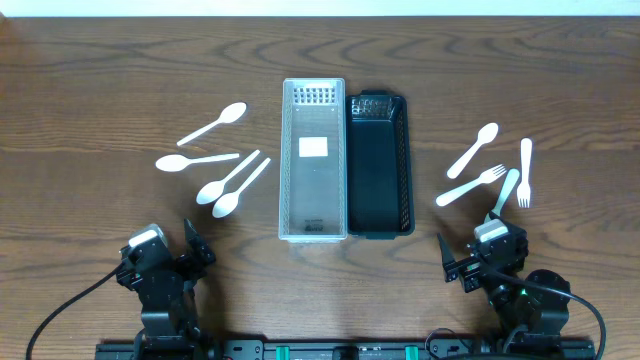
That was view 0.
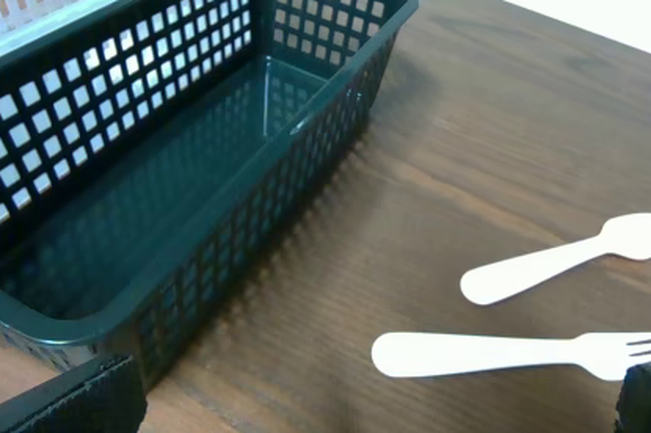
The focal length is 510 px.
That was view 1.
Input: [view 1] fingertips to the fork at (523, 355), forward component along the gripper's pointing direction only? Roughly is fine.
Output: Approx. 5 in.
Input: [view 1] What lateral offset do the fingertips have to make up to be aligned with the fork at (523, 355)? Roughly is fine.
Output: Right: 3 in.
